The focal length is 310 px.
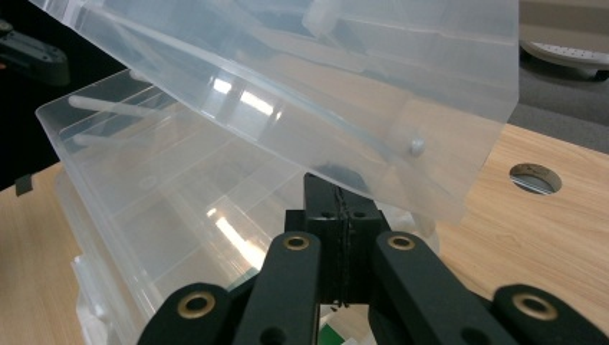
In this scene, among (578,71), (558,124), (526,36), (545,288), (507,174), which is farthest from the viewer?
(578,71)

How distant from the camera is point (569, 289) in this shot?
261mm

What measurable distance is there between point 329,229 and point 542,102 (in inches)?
68.10

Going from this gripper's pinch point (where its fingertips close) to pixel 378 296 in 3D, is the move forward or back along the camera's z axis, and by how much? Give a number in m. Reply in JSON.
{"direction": "back", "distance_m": 0.037}

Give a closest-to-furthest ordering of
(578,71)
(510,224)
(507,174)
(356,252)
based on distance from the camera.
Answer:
(356,252), (510,224), (507,174), (578,71)

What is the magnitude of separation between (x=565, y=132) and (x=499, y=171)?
3.990ft

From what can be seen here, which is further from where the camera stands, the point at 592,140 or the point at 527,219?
the point at 592,140

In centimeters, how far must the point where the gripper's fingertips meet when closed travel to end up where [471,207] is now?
28.2

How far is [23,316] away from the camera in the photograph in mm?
310

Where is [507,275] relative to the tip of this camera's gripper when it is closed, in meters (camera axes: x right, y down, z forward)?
(0.174, 0.086, 0.165)

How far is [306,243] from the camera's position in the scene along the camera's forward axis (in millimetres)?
74

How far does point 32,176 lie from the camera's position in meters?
0.480

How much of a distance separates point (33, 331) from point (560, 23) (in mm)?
1541

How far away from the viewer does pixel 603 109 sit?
1.307m

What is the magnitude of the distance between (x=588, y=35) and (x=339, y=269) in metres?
1.434

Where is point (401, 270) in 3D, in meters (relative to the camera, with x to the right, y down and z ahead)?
(0.020, 0.020, 0.063)

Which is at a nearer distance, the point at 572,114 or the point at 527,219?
the point at 527,219

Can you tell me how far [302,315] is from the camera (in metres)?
0.052

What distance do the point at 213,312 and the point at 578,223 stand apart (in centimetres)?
37.9

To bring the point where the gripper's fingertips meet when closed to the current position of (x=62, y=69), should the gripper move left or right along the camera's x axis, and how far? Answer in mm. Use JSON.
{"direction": "left", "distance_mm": 191}

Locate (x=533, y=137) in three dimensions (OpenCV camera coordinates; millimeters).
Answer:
(296, -45, 399)

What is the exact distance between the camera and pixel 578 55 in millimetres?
1434

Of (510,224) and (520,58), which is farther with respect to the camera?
(520,58)

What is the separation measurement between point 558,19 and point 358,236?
4.676ft

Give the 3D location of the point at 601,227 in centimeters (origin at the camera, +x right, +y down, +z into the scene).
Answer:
(28.5, 5.3, 29.8)

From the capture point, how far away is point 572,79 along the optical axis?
1486 mm

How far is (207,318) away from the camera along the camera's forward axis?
0.053 meters
